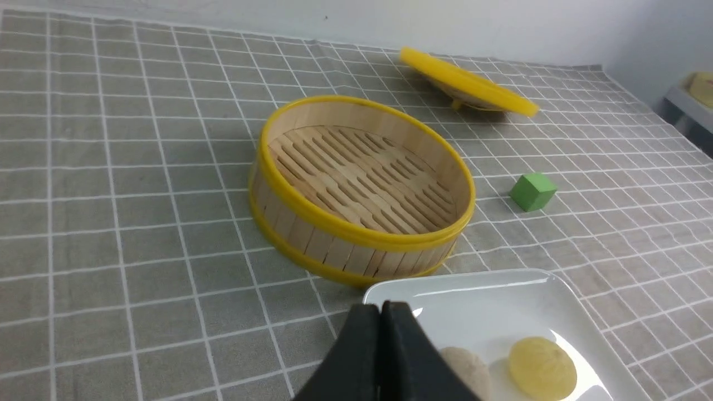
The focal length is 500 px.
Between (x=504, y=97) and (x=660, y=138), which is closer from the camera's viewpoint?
(x=504, y=97)

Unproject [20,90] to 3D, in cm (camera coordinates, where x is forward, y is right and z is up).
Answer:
(50.8, -34.1, 11.7)

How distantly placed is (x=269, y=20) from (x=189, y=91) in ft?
0.789

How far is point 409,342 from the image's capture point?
9.4 centimetres

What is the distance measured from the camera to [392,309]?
0.359 feet

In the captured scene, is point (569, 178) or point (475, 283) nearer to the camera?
point (475, 283)

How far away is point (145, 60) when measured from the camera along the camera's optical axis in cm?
61.7

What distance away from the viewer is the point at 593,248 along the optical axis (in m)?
0.623

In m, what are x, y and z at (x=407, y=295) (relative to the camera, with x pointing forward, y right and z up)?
(0.443, 0.042, -0.078)

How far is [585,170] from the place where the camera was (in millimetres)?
777

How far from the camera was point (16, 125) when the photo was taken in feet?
1.545

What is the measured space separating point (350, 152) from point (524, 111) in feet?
0.963

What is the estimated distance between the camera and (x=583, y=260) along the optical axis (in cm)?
59.5

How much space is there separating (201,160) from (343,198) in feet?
0.501

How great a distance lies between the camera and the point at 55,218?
1.337ft

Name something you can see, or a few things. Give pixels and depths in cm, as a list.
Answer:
- plate (501,287): 49.0 cm

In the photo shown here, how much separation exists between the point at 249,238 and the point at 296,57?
392mm

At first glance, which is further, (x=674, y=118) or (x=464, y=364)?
(x=674, y=118)
